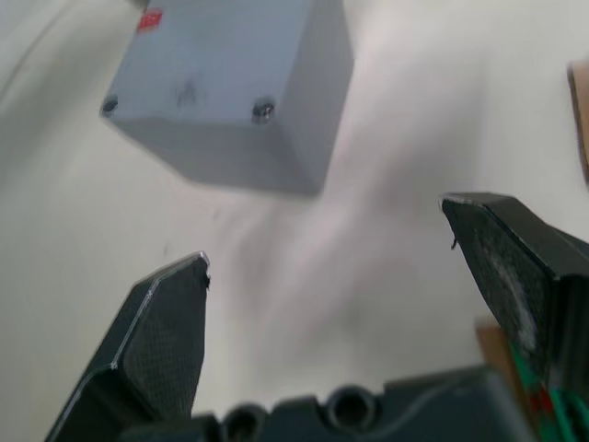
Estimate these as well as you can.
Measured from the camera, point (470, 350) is 0.109 m away.
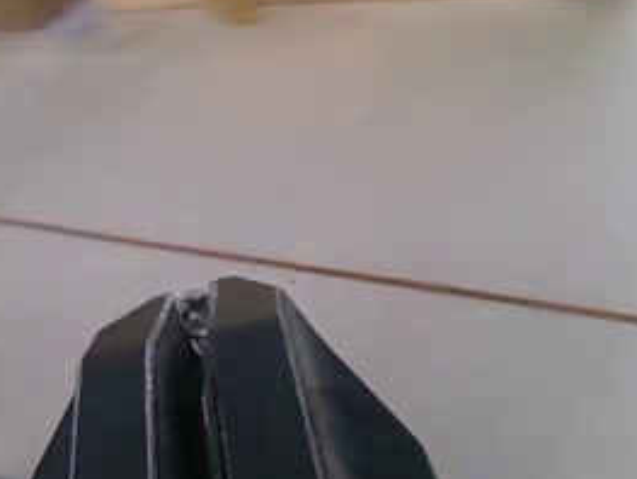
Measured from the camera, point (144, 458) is 0.069 m away.
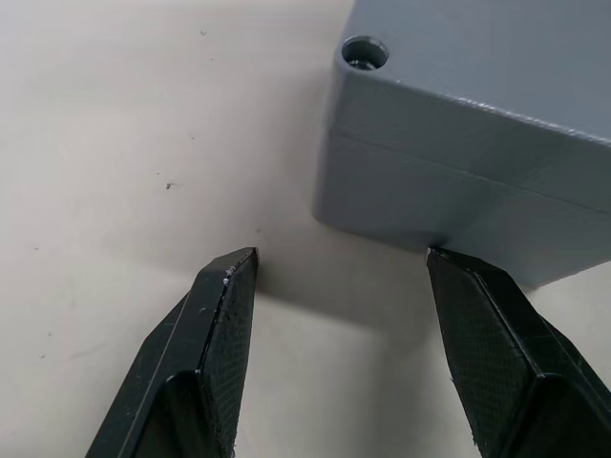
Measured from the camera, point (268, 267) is 0.101 m away.
